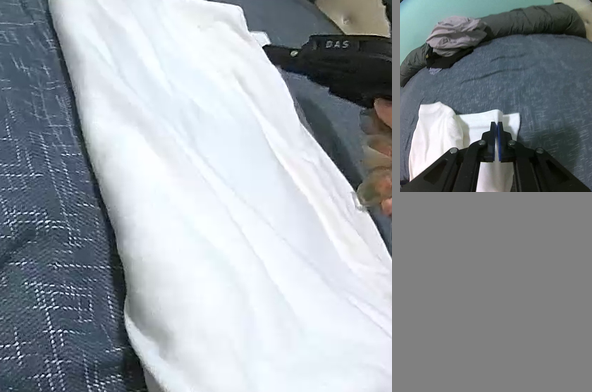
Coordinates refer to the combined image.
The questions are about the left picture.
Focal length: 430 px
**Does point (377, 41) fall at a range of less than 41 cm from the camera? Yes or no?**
yes

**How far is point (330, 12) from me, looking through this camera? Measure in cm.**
about 101.3 cm

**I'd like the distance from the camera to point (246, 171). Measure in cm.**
about 24.0 cm

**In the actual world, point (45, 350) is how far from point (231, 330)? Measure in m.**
about 0.064 m

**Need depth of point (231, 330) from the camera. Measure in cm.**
about 14.7 cm

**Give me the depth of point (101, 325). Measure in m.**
about 0.148 m

